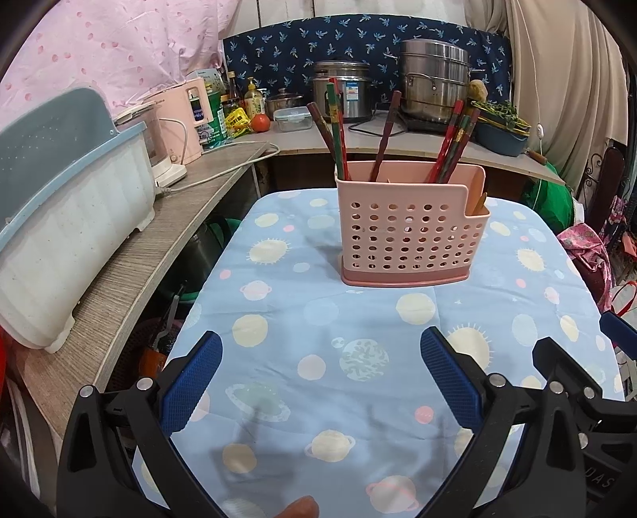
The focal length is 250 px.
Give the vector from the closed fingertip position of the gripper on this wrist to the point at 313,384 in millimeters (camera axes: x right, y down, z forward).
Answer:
(-6, 95, 99)

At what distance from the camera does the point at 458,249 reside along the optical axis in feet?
0.891

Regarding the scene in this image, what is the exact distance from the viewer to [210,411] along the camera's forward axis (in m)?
0.207

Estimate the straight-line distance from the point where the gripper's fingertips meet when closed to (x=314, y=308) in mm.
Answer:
172

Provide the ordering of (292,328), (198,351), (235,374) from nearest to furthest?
(198,351), (235,374), (292,328)

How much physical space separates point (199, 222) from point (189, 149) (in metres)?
0.374

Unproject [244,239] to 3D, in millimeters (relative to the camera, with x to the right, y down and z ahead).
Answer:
(-133, -34, 421)

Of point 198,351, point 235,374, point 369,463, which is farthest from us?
point 235,374

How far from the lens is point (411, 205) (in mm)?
236

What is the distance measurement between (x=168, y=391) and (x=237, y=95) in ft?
3.948

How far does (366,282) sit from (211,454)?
28.1 centimetres

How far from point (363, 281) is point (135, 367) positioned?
56.4cm

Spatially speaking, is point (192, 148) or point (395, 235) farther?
point (192, 148)

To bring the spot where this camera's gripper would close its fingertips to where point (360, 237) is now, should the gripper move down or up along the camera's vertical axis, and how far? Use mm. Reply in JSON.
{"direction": "up", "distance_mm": 59}

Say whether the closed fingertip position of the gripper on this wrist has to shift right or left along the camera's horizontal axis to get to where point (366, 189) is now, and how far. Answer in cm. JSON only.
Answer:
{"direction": "right", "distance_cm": 4.6}

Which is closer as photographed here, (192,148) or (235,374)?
(235,374)

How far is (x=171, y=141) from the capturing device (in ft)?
1.749

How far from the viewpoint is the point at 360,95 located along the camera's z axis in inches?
30.62

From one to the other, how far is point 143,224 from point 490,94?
55.01 inches

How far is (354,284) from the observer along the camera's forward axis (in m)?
0.320

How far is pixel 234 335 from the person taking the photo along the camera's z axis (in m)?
0.278

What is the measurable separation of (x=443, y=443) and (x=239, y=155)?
0.693 m

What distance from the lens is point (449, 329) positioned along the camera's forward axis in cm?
25.3

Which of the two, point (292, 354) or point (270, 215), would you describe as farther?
point (270, 215)

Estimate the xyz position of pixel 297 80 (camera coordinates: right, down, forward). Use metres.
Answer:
(-0.111, -0.892, 0.987)

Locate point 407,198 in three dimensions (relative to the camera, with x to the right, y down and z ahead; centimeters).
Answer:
(8.7, -6.0, 22.7)

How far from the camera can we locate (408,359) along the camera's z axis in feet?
0.778
